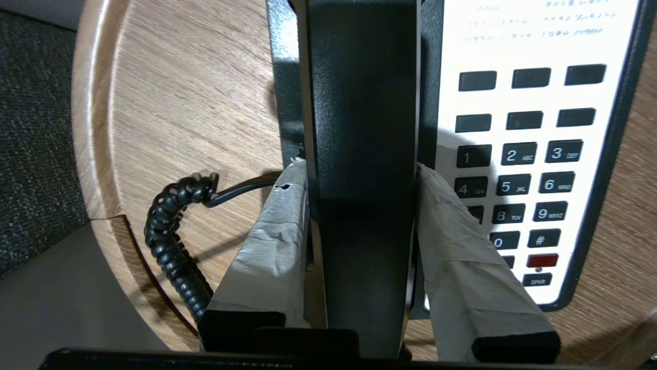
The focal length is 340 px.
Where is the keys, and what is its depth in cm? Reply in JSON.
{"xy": [518, 153], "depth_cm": 15.4}
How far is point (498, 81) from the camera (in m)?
0.145
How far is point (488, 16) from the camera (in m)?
0.138
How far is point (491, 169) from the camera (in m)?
0.157
